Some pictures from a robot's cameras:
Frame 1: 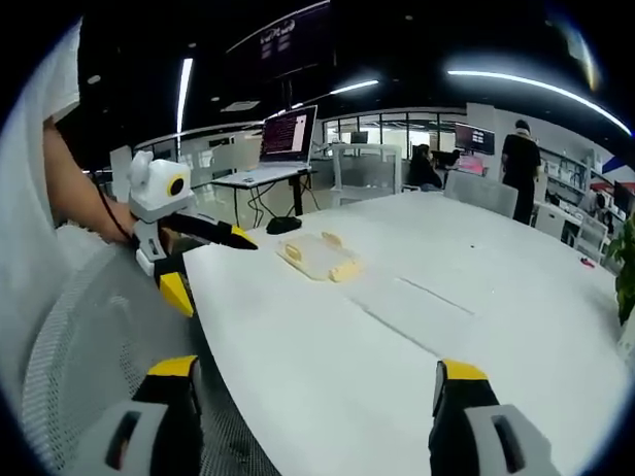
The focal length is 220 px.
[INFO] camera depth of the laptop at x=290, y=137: 777 millimetres
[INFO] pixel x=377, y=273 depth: 374 millimetres
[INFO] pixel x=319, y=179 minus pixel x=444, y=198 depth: 3823 millimetres
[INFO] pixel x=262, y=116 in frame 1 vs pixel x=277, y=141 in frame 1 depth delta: 3903 millimetres
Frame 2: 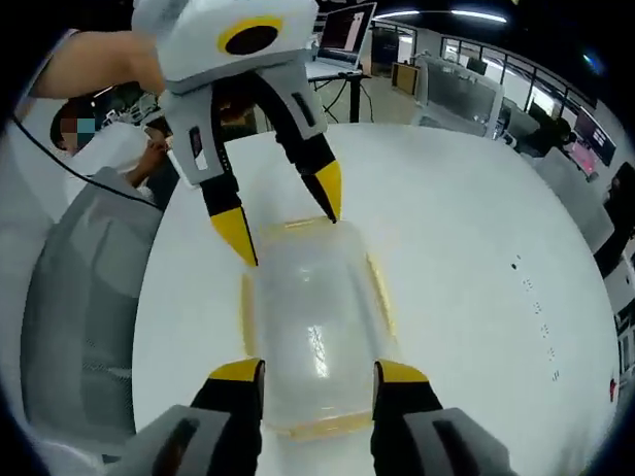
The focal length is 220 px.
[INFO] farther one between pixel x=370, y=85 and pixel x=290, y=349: Pixel x=370, y=85
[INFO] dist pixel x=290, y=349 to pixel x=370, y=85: 4944 millimetres
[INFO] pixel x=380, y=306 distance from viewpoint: 223 millimetres
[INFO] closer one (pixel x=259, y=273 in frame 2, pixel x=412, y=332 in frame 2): Pixel x=412, y=332 in frame 2
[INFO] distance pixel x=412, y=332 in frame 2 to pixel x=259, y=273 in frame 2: 192 millimetres
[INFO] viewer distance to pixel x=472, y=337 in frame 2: 188 millimetres
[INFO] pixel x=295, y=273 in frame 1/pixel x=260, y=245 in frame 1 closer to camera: Pixel x=295, y=273 in frame 1
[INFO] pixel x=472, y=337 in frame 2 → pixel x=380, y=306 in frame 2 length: 126 millimetres
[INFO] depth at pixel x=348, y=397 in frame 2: 165 millimetres
